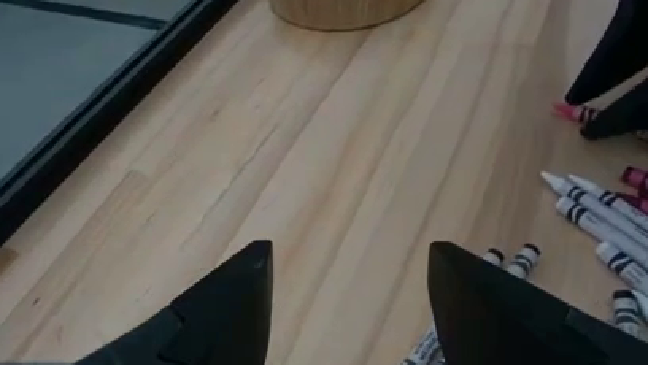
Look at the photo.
(1) the depth at the surface at (375, 122)? Measure in centimeters.
Solution: 32.4
(2) i need the depth for the surface at (100, 40)
Measure in centimeters.
Solution: 205.7
(3) Estimate the extra distance from the camera to the surface at (289, 42) compared with the surface at (540, 329). Measure in centimeters.
Solution: 32.6
